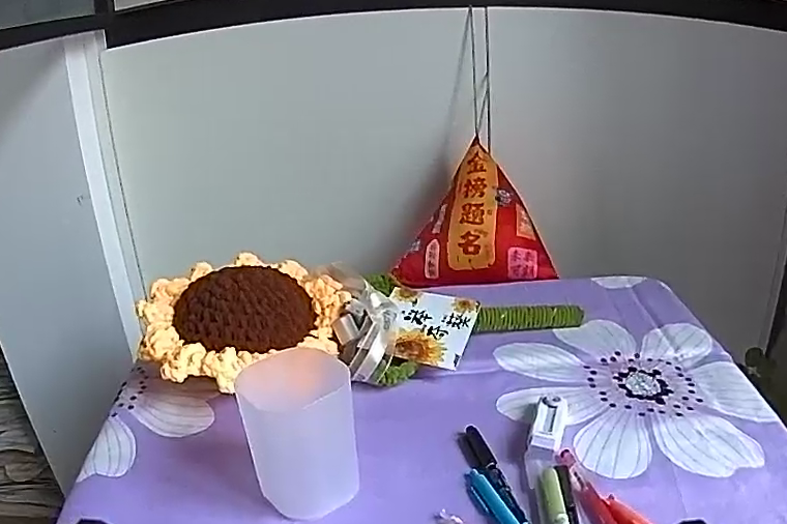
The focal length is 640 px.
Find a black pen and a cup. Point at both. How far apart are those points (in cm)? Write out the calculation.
Black pen: pixel (475, 446), depth: about 46.9 cm
Cup: pixel (314, 423), depth: about 38.6 cm
Gap in the image plane: about 11.3 cm
Depth gap = 46.9 - 38.6 = 8.3 cm
Distance = sqrt(gap in the image plane^2 + depth gap^2) = sqrt(11.3^2 + 8.3^2) = 14.0 cm
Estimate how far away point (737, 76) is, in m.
0.789
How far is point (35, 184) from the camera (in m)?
0.742
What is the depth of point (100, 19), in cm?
68.6
